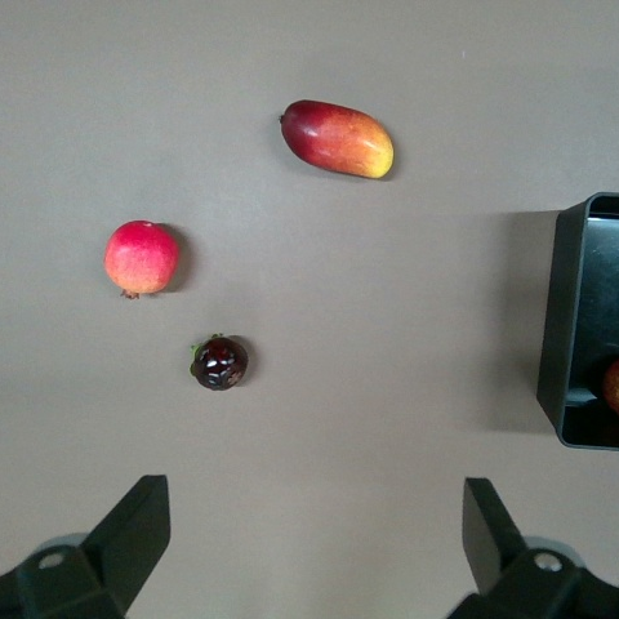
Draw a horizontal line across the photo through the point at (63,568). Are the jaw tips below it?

No.

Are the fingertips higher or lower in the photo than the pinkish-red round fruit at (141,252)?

The fingertips are lower in the photo.

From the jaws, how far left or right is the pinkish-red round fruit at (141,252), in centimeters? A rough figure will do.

20 centimeters left, approximately.

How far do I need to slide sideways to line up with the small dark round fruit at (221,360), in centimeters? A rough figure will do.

About 13 centimeters left.

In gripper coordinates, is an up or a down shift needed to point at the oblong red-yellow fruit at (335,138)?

In gripper coordinates, pointing straight at the oblong red-yellow fruit at (335,138) requires the gripper to move up.

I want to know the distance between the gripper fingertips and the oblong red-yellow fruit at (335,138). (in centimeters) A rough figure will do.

The oblong red-yellow fruit at (335,138) is 41 centimeters away.

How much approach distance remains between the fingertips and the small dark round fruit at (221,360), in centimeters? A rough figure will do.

Roughly 38 centimeters.

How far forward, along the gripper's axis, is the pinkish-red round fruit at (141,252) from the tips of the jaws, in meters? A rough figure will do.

Roughly 0.36 meters ahead of the tips.

